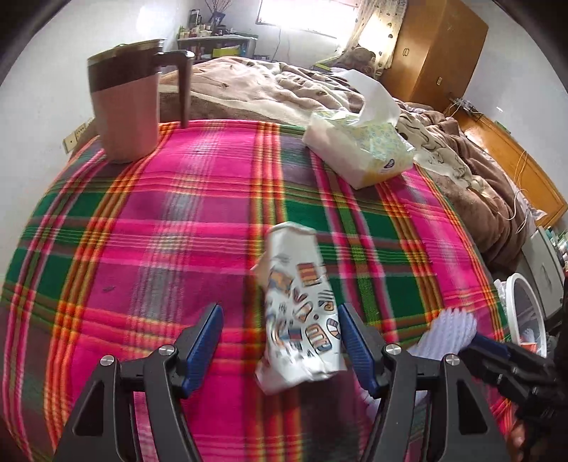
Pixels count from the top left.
1. Give a pixel on the printed paper cup, and its distance along the optical axis in millimeters. Return JSON.
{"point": [301, 312], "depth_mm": 100}
2. Find the plaid cloth and give the pixel. Return JSON.
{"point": [178, 231]}
3. Range to pixel (x=391, y=363), in millimeters? Roughly is fine. Return JSON.
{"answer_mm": 66}
4. Which sits in front relative to the camera, pixel (x=156, y=261) or pixel (x=333, y=386)? Return JSON.
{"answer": "pixel (x=333, y=386)"}
